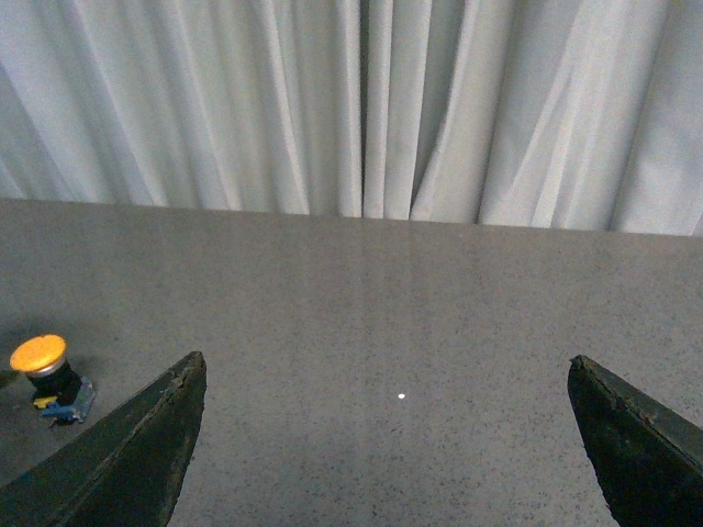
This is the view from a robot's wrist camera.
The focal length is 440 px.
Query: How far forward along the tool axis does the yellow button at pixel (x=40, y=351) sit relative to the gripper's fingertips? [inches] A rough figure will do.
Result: 7
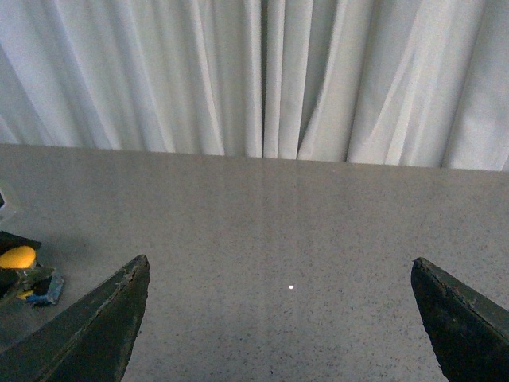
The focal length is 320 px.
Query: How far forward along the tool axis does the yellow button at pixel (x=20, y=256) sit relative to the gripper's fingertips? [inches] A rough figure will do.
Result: 7
